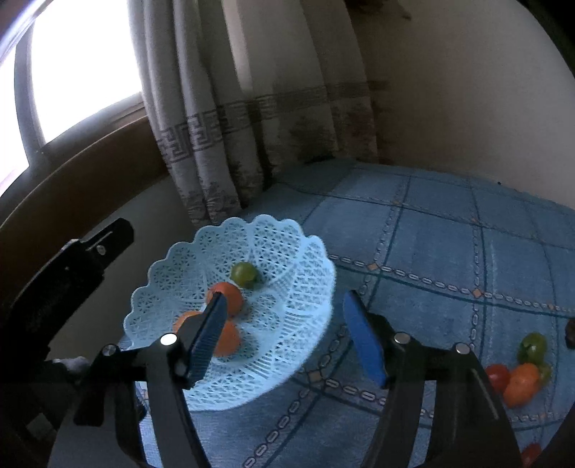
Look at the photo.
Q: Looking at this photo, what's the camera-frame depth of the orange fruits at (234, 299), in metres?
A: Approx. 0.205 metres.
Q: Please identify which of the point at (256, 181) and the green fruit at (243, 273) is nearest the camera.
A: The green fruit at (243, 273).
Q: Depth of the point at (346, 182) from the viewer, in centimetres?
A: Approx. 38.3 centimetres.
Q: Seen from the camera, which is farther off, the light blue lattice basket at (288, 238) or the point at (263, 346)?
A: The light blue lattice basket at (288, 238).
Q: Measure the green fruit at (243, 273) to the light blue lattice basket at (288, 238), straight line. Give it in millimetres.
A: Approx. 61 millimetres.
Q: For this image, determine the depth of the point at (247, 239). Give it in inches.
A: Approx. 10.5 inches.
